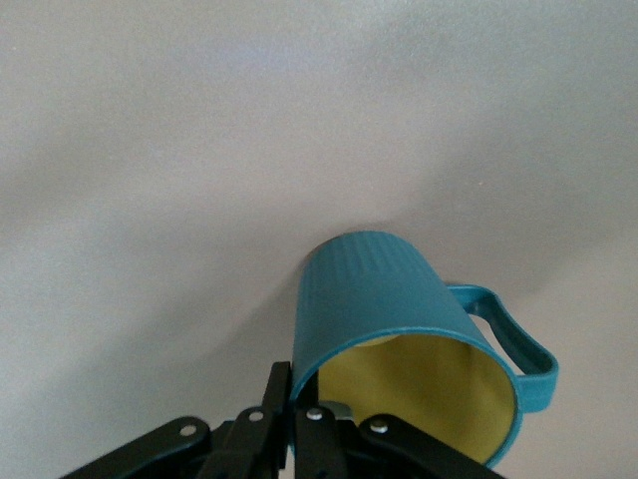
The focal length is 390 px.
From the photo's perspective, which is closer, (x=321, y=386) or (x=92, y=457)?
(x=321, y=386)

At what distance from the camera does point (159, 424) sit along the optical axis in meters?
0.250

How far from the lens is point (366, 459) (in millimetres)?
106

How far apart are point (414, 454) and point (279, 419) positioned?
4.5 cm

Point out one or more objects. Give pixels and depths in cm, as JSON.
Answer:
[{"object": "teal ribbed cup", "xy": [390, 299], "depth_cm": 13.8}]

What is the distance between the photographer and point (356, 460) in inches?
4.22

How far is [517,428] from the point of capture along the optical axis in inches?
5.20

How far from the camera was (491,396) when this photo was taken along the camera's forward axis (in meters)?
0.147

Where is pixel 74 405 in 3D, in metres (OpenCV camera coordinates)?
(-0.158, 0.105, 0.244)

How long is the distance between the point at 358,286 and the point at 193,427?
74mm

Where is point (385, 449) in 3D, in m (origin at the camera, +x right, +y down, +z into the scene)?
(0.017, 0.055, 0.101)

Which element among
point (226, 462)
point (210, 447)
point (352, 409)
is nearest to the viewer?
point (226, 462)

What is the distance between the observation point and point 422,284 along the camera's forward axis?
153 mm

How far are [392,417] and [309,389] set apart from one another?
0.034 metres

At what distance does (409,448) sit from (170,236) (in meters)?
0.159

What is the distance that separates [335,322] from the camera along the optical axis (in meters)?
0.136

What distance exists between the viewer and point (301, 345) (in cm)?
14.4
